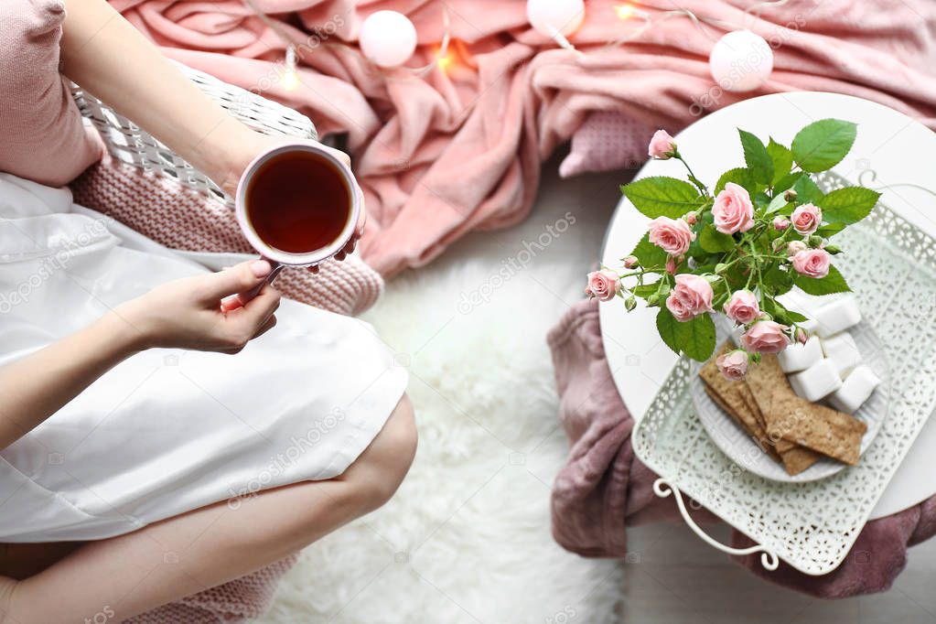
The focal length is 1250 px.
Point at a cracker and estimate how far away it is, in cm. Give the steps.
Position in the image: (734, 401)
Edge pixels: (707, 361), (778, 460)
Apparent size = sqrt((778 - 707)^2 + (460 - 361)^2) = 122 px
Real size ≈ 11.4 cm
Distance from the camera = focal length * real size / apparent size = 1250 * 11.4 / 122 = 116.8 cm
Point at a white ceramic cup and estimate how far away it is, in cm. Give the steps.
Position in the image: (279, 253)
Edge pixels: (245, 302), (329, 153)
Apparent size = sqrt((329 - 245)^2 + (302 - 153)^2) = 171 px
Real size ≈ 13.5 cm
Distance from the camera = focal length * real size / apparent size = 1250 * 13.5 / 171 = 98.7 cm
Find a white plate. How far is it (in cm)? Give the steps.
Position in the image: (754, 452)
Edge pixels: (713, 437), (888, 388)
Apparent size = sqrt((888 - 713)^2 + (437 - 388)^2) = 182 px
Real size ≈ 17.3 cm
Distance from the camera = focal length * real size / apparent size = 1250 * 17.3 / 182 = 118.8 cm
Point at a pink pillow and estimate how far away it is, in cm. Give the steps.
Position in the image: (607, 144)
Edge pixels: (559, 166), (654, 128)
Apparent size = sqrt((654 - 559)^2 + (166 - 128)^2) = 102 px
Real size ≈ 11.4 cm
Distance from the camera = focal length * real size / apparent size = 1250 * 11.4 / 102 = 139.7 cm
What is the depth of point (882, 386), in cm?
117.8
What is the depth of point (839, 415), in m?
1.173
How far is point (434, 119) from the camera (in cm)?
145.9
